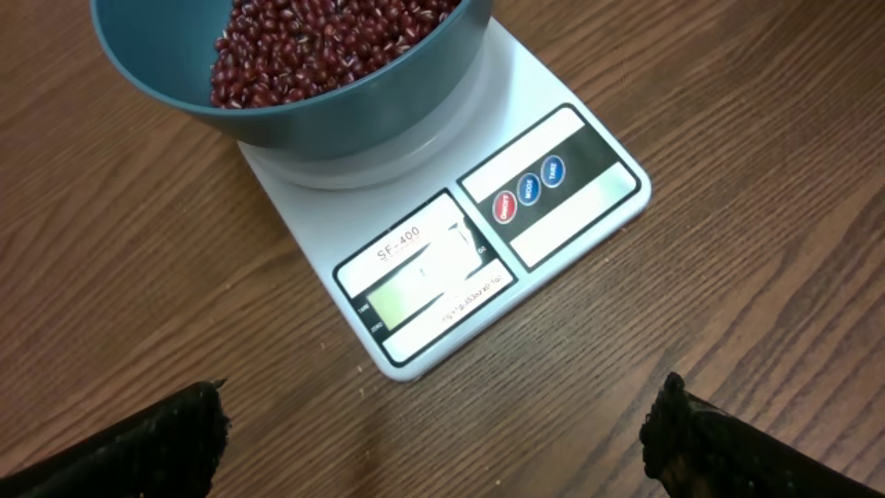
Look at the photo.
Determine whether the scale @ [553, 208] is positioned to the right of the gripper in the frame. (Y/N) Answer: Y.
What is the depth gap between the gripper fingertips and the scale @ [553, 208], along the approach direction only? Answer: 12.4 cm more.
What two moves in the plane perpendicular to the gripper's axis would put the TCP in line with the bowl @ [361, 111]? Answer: Move the gripper 2.8 cm to the left and 4.7 cm up.
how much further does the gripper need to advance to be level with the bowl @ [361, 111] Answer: Close to 9.3 cm.
